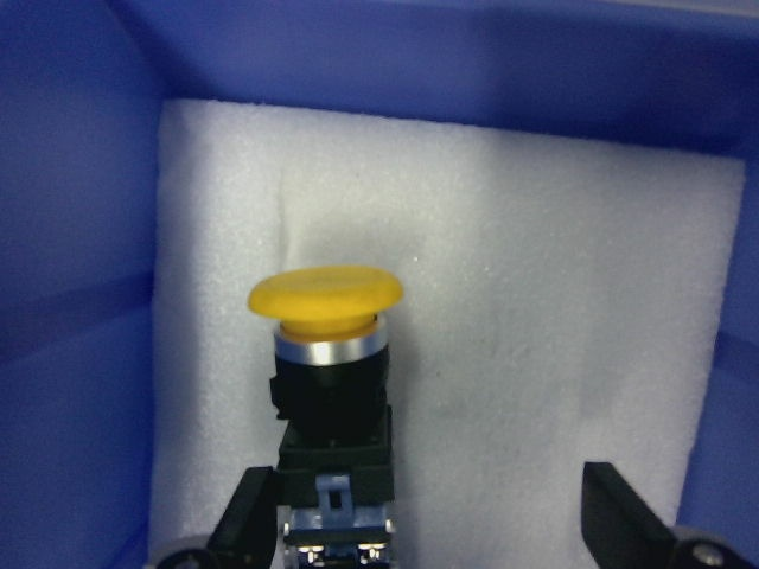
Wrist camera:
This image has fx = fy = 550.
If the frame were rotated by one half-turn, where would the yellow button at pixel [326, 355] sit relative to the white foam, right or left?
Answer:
right
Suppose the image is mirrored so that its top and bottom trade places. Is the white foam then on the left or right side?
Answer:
right
